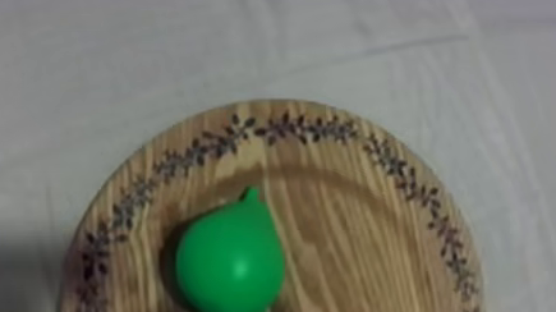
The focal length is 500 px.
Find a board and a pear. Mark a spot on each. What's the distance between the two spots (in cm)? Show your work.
Board: pixel (352, 304), depth ≈ 36.2 cm
Pear: pixel (228, 260), depth ≈ 30.6 cm
Difference in the image plane ≈ 9.8 cm
Depth difference = 36.2 - 30.6 = 5.6 cm
Distance = sqrt(difference in the image plane^2 + depth difference^2) = sqrt(9.8^2 + 5.6^2) = 11.3 cm
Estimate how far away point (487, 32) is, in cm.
43.6
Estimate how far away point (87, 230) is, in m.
0.327
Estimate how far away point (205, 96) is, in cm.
36.7
